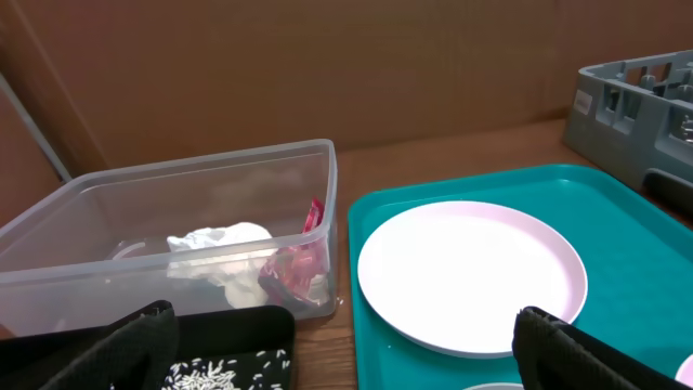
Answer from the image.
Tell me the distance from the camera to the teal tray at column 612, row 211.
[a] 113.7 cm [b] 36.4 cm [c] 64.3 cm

b

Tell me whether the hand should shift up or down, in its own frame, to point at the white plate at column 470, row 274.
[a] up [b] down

b

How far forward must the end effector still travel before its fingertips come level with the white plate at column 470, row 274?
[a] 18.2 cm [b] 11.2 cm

a

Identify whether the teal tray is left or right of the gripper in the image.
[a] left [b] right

b

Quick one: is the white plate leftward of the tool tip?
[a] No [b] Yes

a

